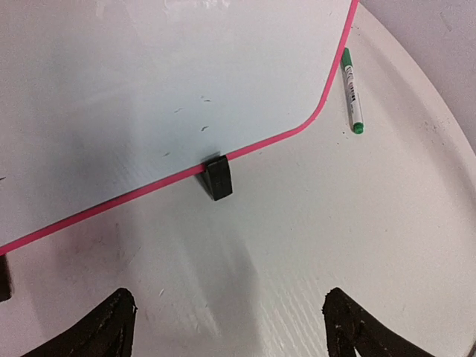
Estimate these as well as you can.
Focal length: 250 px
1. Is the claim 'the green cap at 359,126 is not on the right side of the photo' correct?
no
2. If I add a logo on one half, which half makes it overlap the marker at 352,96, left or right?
right
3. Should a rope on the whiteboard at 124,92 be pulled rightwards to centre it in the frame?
yes
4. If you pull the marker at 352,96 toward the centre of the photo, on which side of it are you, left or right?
left
